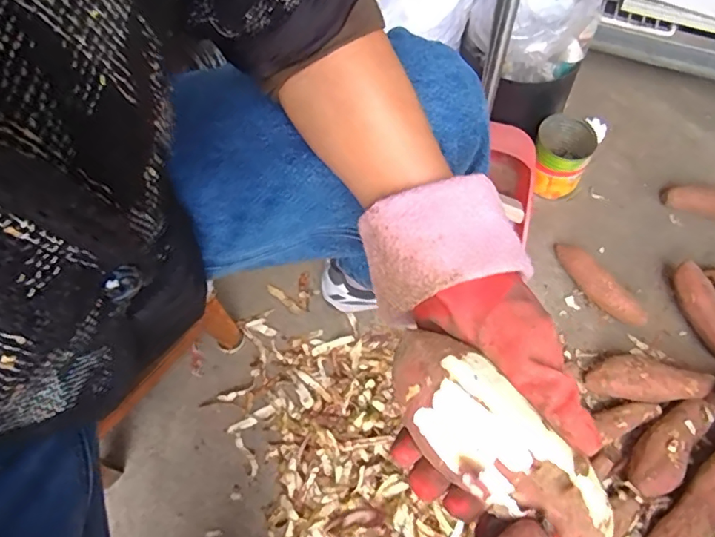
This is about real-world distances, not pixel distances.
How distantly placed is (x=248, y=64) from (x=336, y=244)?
18.0 cm

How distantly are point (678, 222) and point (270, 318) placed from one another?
0.737 meters

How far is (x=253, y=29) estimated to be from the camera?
292mm

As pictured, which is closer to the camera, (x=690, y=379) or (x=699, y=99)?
(x=690, y=379)

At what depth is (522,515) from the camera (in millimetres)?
247

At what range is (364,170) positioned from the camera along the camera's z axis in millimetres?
334

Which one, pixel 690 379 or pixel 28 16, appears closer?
pixel 28 16

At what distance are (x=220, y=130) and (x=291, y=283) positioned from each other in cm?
47.0

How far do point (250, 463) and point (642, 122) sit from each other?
0.967m

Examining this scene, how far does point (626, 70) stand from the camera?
1057 mm

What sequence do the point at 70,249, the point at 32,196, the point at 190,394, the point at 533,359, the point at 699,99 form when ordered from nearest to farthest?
the point at 32,196 → the point at 70,249 → the point at 533,359 → the point at 190,394 → the point at 699,99

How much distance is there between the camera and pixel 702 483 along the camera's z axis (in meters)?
0.627

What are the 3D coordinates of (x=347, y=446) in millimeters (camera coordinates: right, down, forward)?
(-12, 248, 721)

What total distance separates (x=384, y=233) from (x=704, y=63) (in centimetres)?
90.5

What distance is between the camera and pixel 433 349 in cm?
28.0

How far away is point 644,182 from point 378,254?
31.94 inches

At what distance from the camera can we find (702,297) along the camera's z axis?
28.99 inches

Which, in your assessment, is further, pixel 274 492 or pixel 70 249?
pixel 274 492

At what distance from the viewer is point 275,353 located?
815 mm

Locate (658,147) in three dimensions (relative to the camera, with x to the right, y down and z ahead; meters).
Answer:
(0.603, -0.242, 0.961)

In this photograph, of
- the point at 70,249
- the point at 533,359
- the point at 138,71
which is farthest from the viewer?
the point at 533,359

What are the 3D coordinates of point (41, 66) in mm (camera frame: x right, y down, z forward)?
(-90, -58, 160)

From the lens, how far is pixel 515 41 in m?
0.736
